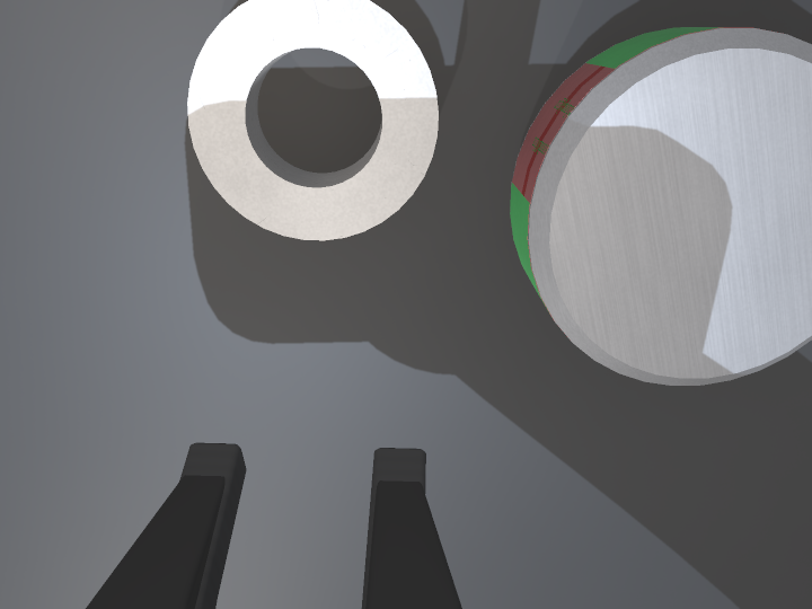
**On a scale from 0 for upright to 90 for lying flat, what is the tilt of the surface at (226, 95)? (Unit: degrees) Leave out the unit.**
90

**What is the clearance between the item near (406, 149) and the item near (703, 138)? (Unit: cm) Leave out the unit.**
2.3

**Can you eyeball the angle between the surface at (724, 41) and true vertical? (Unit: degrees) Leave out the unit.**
45

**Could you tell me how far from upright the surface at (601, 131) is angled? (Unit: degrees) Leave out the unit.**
90

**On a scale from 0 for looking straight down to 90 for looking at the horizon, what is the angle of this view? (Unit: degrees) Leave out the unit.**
21

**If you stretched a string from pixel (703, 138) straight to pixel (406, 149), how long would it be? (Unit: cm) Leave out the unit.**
6.6

